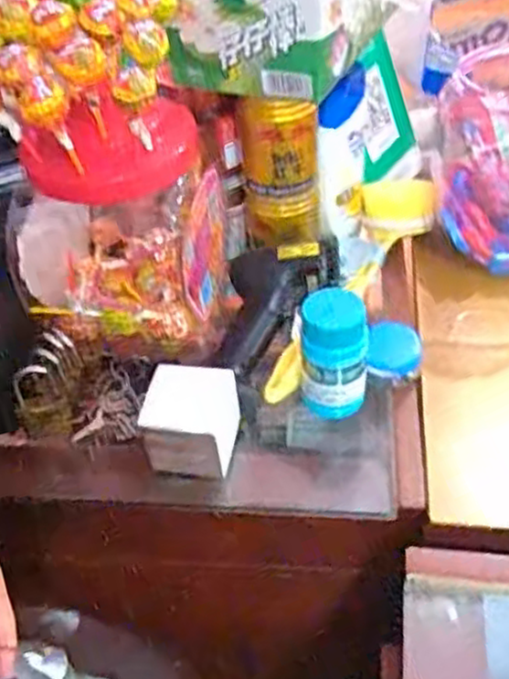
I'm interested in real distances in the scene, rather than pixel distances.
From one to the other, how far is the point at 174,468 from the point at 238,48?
0.30 meters

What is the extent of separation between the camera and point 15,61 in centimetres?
40.6

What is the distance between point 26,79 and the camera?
40.6 cm

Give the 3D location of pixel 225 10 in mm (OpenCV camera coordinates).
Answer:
(-21, -231, 508)

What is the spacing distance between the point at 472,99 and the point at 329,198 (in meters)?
0.14

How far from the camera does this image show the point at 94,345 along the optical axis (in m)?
0.55

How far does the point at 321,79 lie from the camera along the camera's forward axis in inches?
20.35

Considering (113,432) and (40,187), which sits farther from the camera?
(113,432)

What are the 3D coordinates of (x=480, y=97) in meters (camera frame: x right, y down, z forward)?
(0.190, -0.203, 0.610)

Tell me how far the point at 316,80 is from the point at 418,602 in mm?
357

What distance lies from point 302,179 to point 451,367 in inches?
7.53

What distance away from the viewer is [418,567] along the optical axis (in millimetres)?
447

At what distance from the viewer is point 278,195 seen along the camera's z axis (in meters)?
0.59

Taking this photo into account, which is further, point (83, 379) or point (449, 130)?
point (449, 130)

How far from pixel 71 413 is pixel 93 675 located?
33.1cm

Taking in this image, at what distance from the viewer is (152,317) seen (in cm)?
52.5

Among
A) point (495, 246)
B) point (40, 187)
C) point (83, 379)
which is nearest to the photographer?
point (40, 187)

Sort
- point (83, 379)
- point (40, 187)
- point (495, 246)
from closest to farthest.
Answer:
point (40, 187), point (83, 379), point (495, 246)

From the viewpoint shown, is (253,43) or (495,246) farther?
(495,246)

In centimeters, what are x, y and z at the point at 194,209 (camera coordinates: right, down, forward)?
(-4.2, -9.1, 50.4)

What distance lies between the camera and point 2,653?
36.2 centimetres

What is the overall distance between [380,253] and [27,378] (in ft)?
1.07

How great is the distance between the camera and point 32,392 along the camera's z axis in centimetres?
53.7
